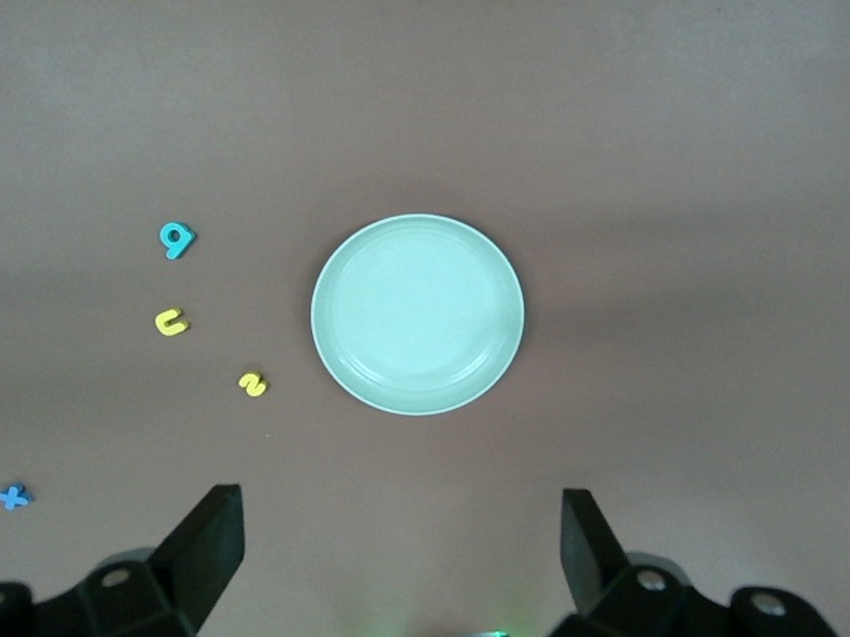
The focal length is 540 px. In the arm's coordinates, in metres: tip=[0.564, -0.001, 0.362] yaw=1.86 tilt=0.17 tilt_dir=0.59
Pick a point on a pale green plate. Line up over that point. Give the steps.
Pale green plate: at (416, 300)
Going straight down, the gripper lands at: (408, 262)
Error right in the image ≈ 0.007 m
Error up in the image ≈ -0.039 m
Image right, in the arm's axes = (cos(yaw), sin(yaw)) = (cos(1.86), sin(1.86)) = (-0.285, 0.958)
Image up, in the arm's axes = (-sin(yaw), cos(yaw)) = (-0.958, -0.285)
Move = error right * image right + error up * image up = 0.007 * (-0.285, 0.958) + (-0.039) * (-0.958, -0.285) = (0.035, 0.018) m
New position = tip + move = (0.564, -0.001) + (0.035, 0.018) = (0.599, 0.017) m
Distance to move = sqrt(0.035^2 + 0.018^2) = 0.039 m
Already lined up (within 0.02 m)? 0.039 >= 0.02, so no
